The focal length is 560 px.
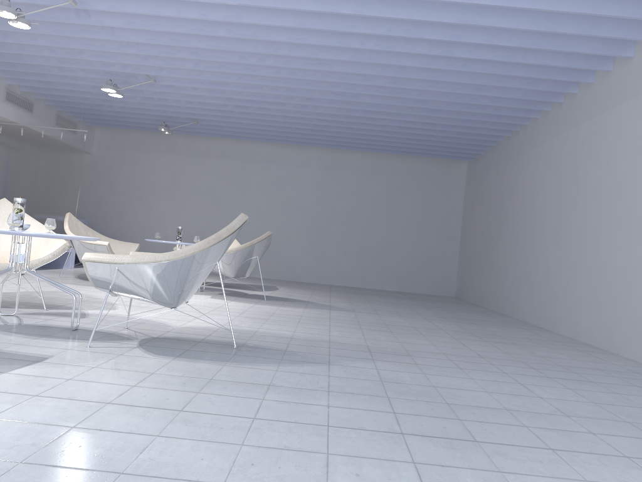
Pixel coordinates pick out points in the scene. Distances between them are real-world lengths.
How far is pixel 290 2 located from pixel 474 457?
3725 millimetres

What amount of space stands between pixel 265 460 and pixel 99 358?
135 cm

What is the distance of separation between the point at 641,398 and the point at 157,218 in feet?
29.5

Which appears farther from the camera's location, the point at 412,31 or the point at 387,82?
the point at 387,82

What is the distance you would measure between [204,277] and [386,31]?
9.23 feet

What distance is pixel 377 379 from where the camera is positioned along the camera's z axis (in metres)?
2.67

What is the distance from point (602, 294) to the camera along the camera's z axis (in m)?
4.78

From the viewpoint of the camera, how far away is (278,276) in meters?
10.4

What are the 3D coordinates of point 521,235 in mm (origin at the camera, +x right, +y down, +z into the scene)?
(2518, -75, 6990)

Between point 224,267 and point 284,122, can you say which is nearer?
point 224,267

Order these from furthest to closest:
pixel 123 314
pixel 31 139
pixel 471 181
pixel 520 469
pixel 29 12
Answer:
pixel 471 181 → pixel 31 139 → pixel 29 12 → pixel 123 314 → pixel 520 469

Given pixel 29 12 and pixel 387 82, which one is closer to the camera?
pixel 29 12

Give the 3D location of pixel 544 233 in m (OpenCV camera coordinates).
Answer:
(2.50, -0.09, 6.23)

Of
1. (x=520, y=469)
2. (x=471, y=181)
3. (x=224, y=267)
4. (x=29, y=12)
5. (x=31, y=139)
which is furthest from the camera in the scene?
(x=471, y=181)

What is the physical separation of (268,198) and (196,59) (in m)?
4.45

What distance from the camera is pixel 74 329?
10.4ft

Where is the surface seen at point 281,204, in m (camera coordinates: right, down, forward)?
(-0.73, -0.68, 10.38)

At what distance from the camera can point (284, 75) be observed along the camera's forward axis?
20.0ft

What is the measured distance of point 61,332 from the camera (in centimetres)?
308

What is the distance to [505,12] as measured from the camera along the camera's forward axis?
4.32 meters

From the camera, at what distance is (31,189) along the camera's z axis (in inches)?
309

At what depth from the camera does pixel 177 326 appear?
3.67m

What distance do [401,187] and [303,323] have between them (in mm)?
6345
